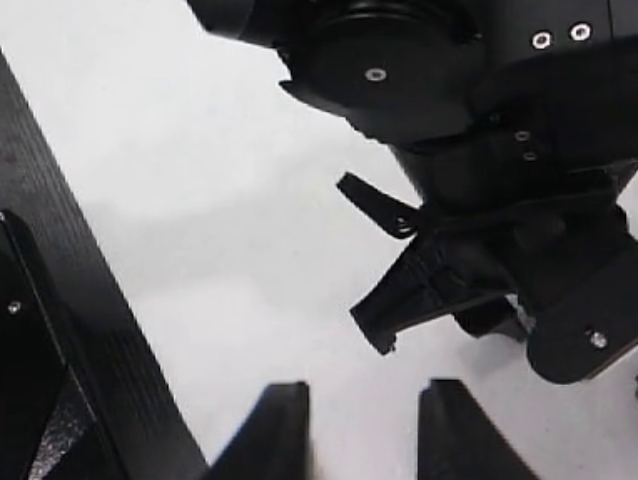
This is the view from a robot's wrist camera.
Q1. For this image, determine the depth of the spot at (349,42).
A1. Around 21.6 cm

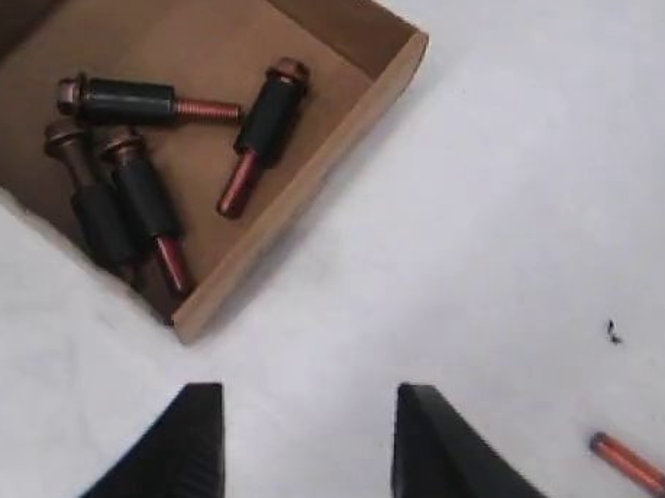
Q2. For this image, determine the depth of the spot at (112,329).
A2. Around 27.9 cm

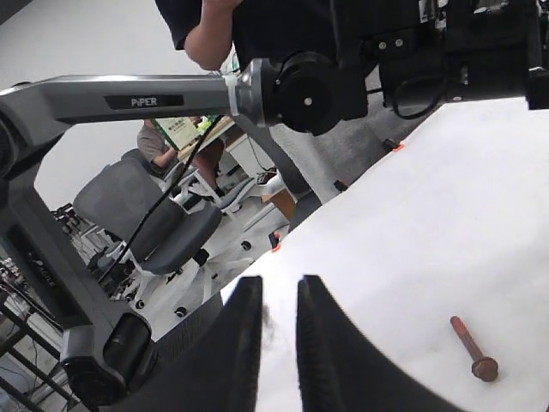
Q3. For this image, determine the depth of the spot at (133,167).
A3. Around 272.8 cm

